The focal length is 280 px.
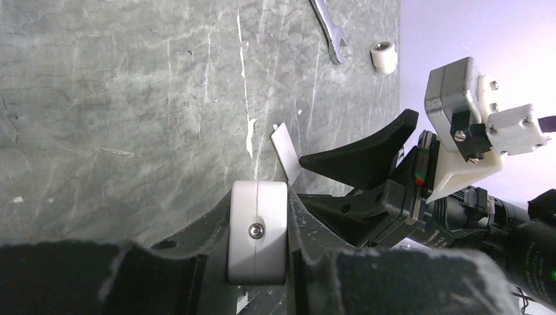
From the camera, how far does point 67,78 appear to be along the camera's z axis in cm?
12.6

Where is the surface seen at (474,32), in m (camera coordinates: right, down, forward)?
(0.437, -0.281, 0.620)

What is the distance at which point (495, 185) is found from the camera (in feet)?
2.171

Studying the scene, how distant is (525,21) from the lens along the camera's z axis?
56.8 cm

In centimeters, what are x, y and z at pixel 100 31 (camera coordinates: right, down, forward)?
(-8.5, -6.2, 13.5)

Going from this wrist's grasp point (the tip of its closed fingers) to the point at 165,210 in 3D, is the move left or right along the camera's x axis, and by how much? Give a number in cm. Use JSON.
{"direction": "left", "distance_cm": 6.2}

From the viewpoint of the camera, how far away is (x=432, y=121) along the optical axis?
0.519 feet

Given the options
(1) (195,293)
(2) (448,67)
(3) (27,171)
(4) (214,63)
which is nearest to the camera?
(1) (195,293)

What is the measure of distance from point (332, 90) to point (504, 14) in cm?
50.6

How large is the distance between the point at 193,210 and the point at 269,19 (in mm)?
174

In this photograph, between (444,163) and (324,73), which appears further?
(324,73)

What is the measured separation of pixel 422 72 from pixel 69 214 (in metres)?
0.767

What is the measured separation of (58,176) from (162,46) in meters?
0.088

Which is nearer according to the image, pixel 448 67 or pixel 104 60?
pixel 104 60

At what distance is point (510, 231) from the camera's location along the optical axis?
0.191 meters

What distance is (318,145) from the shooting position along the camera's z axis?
1.117 feet

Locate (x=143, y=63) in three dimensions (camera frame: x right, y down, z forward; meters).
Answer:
(-0.073, -0.052, 0.154)

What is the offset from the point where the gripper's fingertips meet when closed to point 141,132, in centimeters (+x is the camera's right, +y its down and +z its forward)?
(-6.9, -3.2, 0.6)

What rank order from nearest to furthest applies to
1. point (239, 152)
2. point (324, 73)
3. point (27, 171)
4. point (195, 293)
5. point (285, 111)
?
point (195, 293)
point (27, 171)
point (239, 152)
point (285, 111)
point (324, 73)

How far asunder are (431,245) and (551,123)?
0.396ft

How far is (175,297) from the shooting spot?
5.6 centimetres

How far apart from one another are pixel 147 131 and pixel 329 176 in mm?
182

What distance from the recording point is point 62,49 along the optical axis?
0.123 meters

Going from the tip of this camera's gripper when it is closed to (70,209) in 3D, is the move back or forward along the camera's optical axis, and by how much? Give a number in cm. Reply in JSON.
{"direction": "back", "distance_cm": 2.0}

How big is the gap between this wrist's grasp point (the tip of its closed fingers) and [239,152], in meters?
0.081

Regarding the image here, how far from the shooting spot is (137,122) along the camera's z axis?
0.153 m

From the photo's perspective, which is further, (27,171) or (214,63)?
(214,63)
